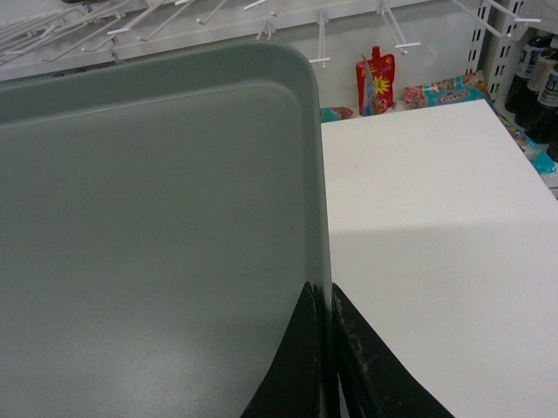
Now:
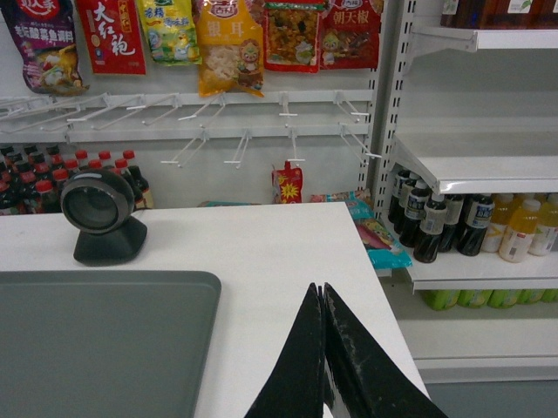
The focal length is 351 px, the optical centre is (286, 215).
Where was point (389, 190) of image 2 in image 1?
[511, 68]
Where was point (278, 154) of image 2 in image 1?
[362, 38]
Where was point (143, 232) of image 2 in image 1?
hidden
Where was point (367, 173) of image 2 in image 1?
[481, 49]
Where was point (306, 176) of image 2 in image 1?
[398, 63]
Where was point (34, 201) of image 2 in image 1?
hidden
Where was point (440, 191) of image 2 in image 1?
out of view
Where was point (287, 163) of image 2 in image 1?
[375, 49]
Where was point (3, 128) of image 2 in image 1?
[48, 54]
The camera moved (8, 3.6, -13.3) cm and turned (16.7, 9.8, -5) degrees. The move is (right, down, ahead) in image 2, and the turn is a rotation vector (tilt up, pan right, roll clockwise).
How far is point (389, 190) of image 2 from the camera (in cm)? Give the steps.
Match in image 1: (511, 68)
Lens distortion: small
With the camera's turn undone = (511, 68) rotated by (-16.7, -9.8, 5) degrees = (429, 200)
Shift in x = 429 - 389 = 40 px
Pixels from centre = 429 - 286 = 143 px
Depth = (focal length * move right - pixels from centre * move ahead) / shift = (351 * 8 - 143 * (-13.3)) / 40 = (2808 - (-1901.9)) / 40 = 4709.9 / 40 = 117.7 cm
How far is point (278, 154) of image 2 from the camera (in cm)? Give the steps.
Match in image 1: (362, 38)
Lens distortion: small
With the camera's turn undone = (362, 38) rotated by (-16.7, -9.8, 5) degrees = (306, 159)
Shift in x = 306 - 278 = 28 px
Pixels from centre = 306 - 286 = 20 px
Depth = (focal length * move right - pixels from centre * move ahead) / shift = (351 * 8 - 20 * (-13.3)) / 28 = (2808 - (-266)) / 28 = 3074 / 28 = 109.8 cm
